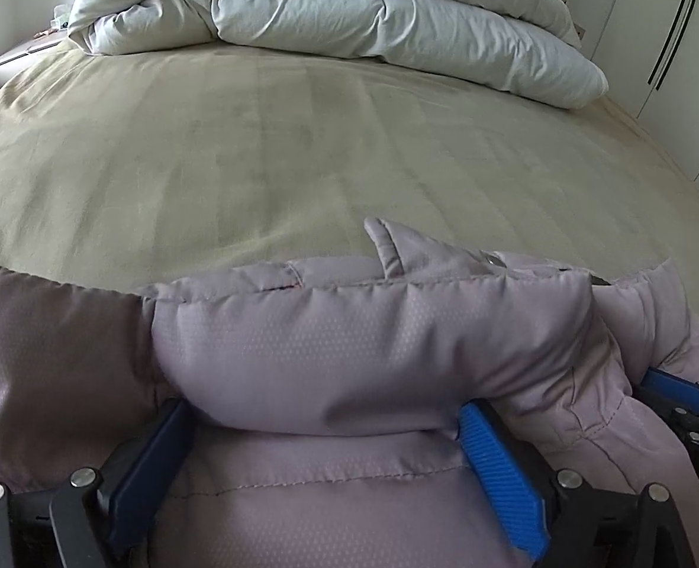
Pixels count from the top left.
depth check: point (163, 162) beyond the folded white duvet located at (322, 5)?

Nope.

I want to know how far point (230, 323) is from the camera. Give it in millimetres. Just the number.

112

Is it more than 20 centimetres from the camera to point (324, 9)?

Yep.

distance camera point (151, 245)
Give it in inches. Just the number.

7.4

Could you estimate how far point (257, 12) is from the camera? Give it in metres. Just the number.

0.405

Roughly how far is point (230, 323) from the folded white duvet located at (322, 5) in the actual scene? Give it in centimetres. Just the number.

51.2

